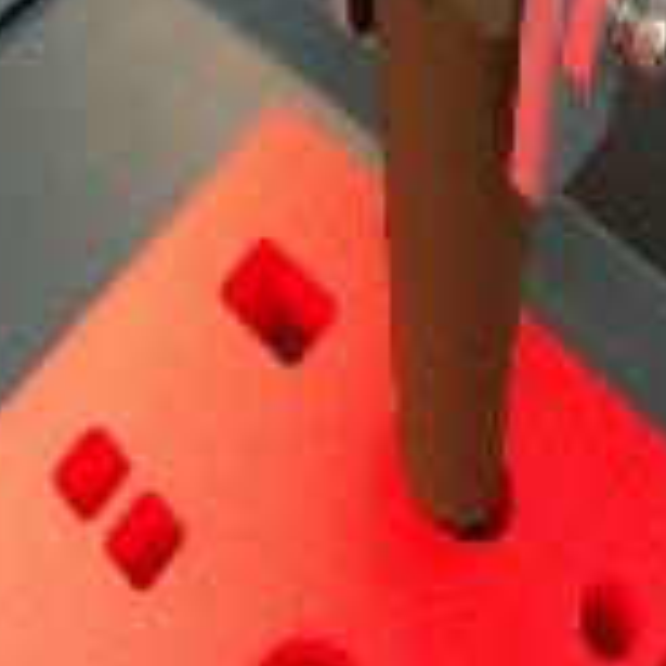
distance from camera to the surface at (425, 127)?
The depth is 14.3 centimeters.
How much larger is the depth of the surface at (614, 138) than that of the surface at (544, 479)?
Depth difference is 6.7 centimeters.
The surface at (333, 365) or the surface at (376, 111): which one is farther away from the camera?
I'd go with the surface at (376, 111).
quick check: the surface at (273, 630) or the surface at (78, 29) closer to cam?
The surface at (273, 630) is closer.
